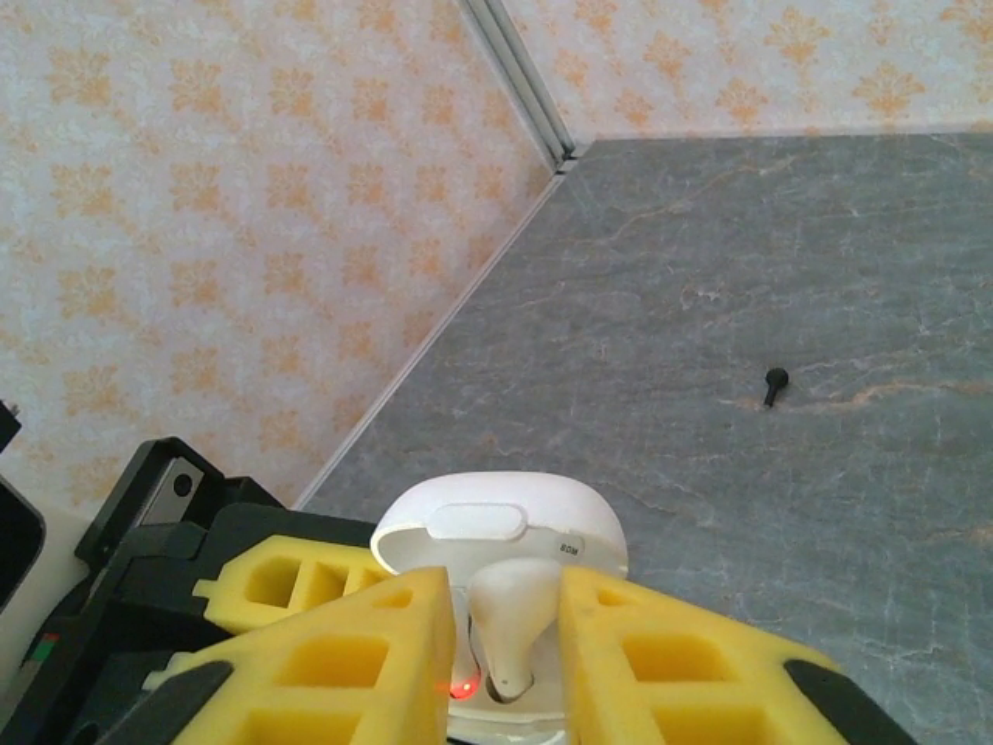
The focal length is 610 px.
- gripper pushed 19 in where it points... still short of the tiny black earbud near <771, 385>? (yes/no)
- No.
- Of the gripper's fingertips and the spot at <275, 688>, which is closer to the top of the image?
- The gripper's fingertips.
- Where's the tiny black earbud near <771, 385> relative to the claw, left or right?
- Right.
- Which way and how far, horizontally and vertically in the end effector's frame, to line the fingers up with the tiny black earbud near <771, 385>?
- Right: 8.0 in, down: 5.5 in.
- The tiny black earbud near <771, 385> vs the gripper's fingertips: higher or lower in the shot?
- Higher.
